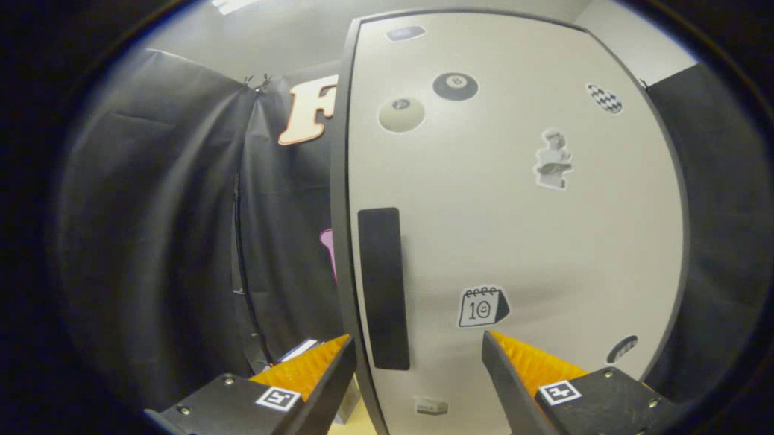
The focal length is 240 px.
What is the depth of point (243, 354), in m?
0.634
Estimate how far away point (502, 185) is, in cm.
17.9
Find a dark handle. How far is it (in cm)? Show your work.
Location: (379, 226)
Edges: (363, 291), (403, 288)
Apparent size = sqrt((403 - 363)^2 + (291 - 288)^2) = 40 px
Real size: about 3.1 cm
Depth = focal length * real size / apparent size = 240 * 3.1 / 40 = 18.6 cm
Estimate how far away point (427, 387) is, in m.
0.198
